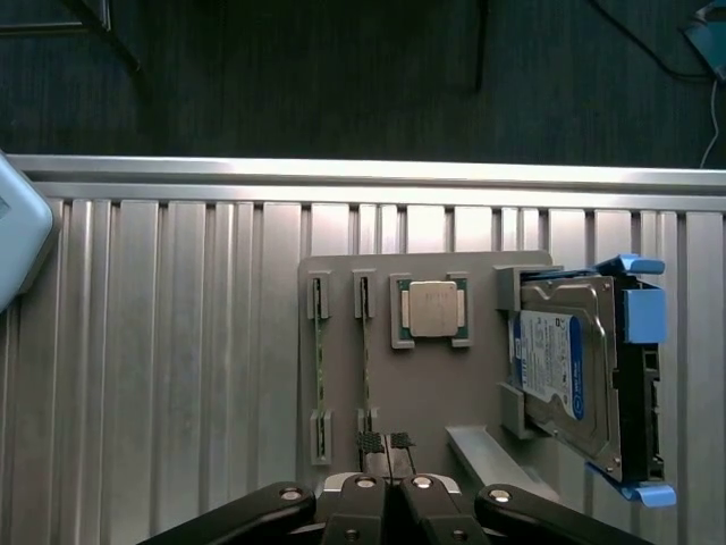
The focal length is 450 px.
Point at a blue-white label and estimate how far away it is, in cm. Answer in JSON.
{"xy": [546, 337], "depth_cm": 29.0}
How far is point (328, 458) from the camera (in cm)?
33.8
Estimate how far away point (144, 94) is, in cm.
124.2
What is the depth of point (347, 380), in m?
0.359
